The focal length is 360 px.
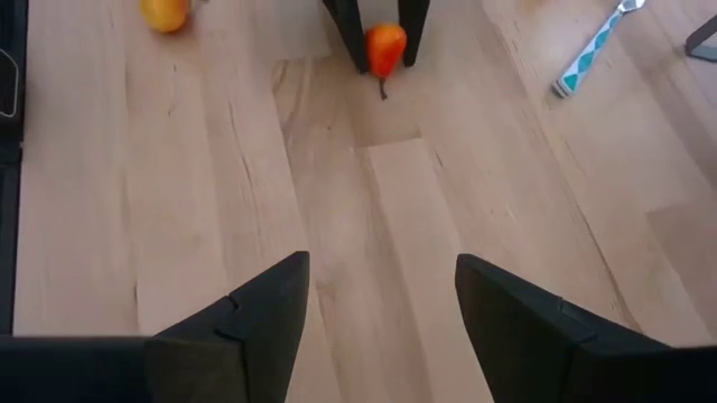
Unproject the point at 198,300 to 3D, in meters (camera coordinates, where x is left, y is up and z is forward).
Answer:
(0.083, -0.051, 0.190)

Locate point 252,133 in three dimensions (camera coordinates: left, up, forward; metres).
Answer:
(0.065, 0.044, 0.230)

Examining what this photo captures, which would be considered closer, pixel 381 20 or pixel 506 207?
pixel 506 207

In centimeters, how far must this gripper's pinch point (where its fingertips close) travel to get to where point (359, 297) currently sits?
9.8

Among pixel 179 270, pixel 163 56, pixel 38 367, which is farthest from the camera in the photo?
pixel 163 56

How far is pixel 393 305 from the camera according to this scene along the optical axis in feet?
0.66

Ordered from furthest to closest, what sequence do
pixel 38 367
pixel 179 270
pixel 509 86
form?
1. pixel 509 86
2. pixel 179 270
3. pixel 38 367

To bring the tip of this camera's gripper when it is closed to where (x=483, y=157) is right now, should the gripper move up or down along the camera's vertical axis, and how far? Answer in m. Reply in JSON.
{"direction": "up", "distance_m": 0.050}

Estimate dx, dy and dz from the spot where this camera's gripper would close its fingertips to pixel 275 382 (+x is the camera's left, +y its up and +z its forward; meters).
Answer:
(0.028, -0.019, -0.032)

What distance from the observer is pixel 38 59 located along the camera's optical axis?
0.23 metres

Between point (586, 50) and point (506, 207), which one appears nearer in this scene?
point (506, 207)

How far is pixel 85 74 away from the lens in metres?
0.23

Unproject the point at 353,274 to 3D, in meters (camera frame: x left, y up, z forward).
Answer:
(0.001, -0.040, 0.206)

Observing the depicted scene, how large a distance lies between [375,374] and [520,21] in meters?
0.29

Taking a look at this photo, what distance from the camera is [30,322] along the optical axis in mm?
177

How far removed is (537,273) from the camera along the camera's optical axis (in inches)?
8.65

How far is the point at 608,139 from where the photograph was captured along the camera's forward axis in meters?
0.27

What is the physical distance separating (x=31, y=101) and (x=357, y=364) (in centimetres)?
24.9

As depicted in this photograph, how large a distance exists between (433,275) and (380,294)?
0.109ft

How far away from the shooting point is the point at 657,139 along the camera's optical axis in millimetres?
271

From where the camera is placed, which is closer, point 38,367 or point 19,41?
point 38,367

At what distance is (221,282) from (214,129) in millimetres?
97

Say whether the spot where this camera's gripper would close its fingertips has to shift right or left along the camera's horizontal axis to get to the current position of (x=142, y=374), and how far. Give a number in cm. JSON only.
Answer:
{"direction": "left", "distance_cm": 3.2}

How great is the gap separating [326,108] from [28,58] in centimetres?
19.1

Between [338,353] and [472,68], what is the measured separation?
0.724ft

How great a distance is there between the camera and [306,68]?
9.98 inches

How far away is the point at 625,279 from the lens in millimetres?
226
